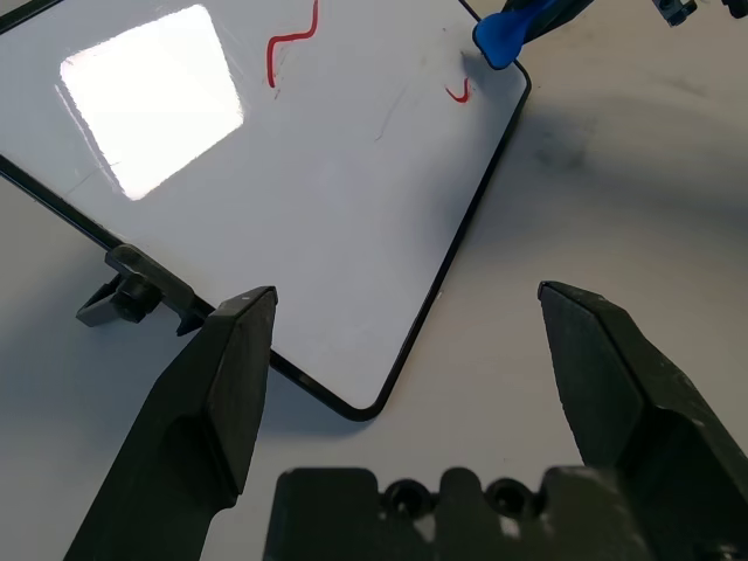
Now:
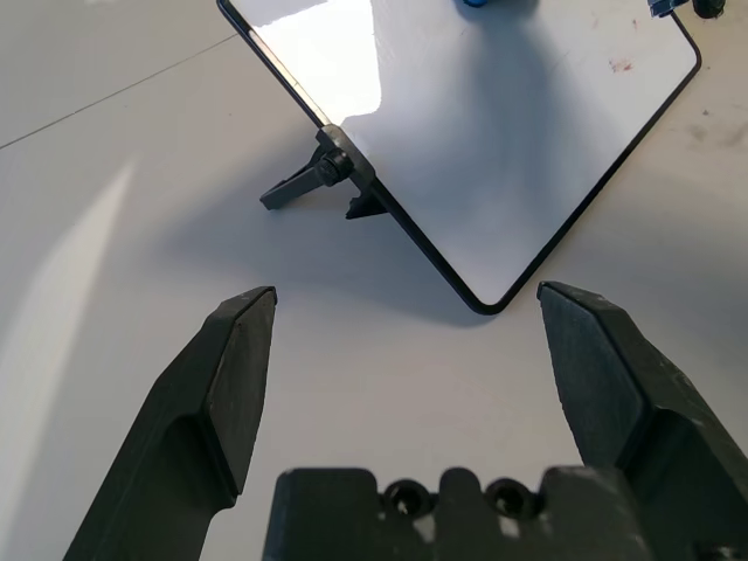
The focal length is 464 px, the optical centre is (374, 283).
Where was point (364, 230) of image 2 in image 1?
hidden
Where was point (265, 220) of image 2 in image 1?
[88, 340]
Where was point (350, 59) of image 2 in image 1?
[134, 153]
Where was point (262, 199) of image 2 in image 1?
[77, 317]
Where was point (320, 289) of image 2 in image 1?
hidden
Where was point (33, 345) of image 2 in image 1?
out of view
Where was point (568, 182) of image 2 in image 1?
[429, 237]
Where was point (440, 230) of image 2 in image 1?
[291, 337]
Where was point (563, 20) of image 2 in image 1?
[391, 61]
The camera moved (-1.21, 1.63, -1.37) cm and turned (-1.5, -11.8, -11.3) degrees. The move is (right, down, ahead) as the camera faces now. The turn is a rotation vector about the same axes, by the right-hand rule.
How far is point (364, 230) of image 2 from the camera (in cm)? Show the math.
Same point in image 1: hidden, so can't triangulate
Depth by eye ~ 11.7 cm
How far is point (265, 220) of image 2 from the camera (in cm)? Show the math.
Same point in image 1: (88, 340)
Lens distortion: small
Corrected for the turn = (88, 340) rotated by (1.5, 11.8, 11.3) degrees = (203, 280)
Parallax in x = 203 - 265 = -62 px
Pixels from centre = 203 - 374 = -171 px
Depth = (focal length * move right - pixels from centre * move ahead) / parallax = (464 * (-1.21) - (-171) * (-1.37)) / (-62) = (-561.44 - 234.27) / (-62) = -795.71 / (-62) = 12.8 cm
